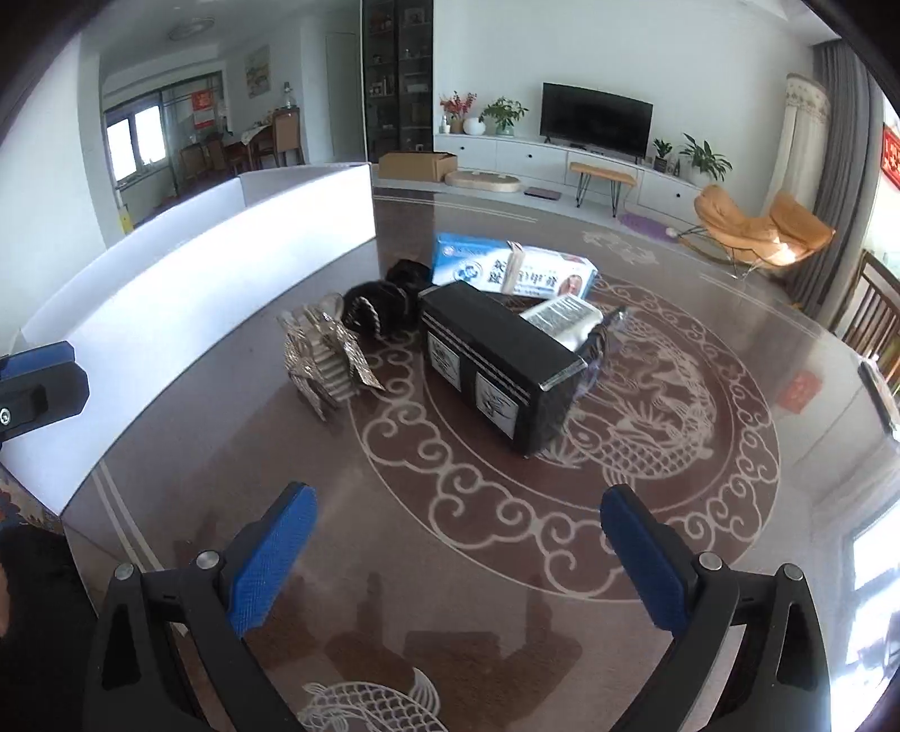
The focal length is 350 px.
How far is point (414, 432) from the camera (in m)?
0.206
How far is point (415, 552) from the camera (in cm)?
15.6
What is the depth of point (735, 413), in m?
0.216
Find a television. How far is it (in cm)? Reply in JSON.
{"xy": [576, 115], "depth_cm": 197.7}
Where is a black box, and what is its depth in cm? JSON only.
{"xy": [507, 369], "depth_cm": 16.6}
